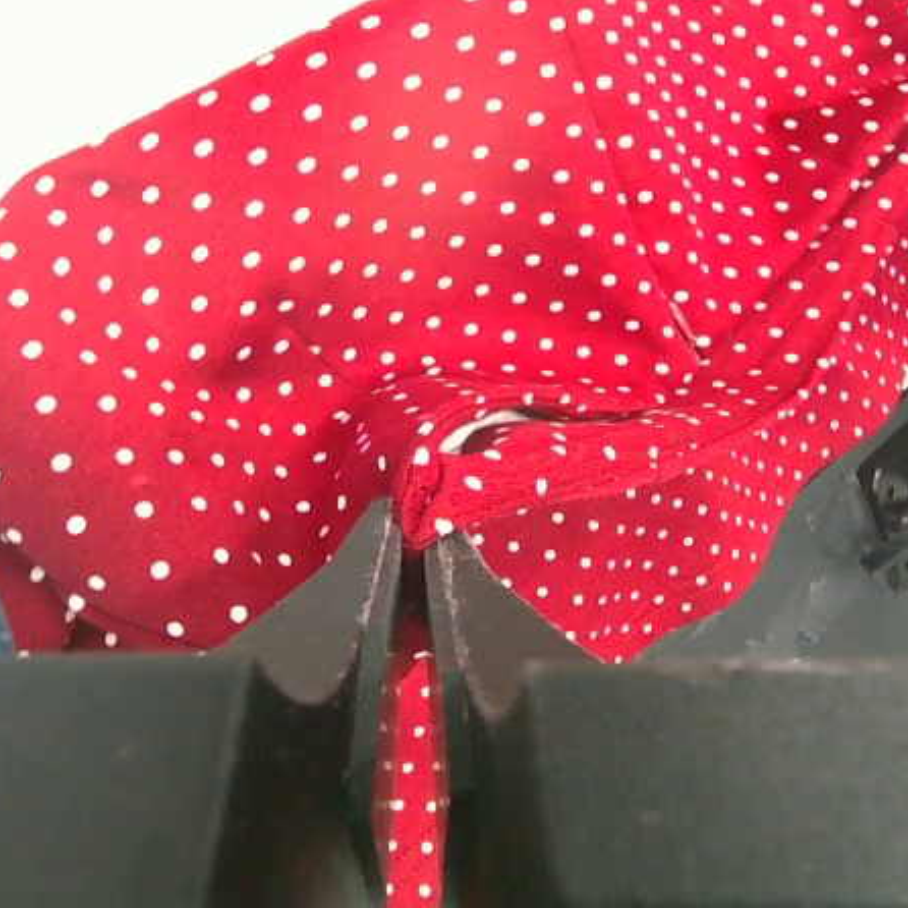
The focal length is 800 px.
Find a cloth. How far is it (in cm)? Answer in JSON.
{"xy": [646, 200], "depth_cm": 24.2}
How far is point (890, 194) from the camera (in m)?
0.279
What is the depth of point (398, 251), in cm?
21.3
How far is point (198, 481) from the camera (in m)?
0.191
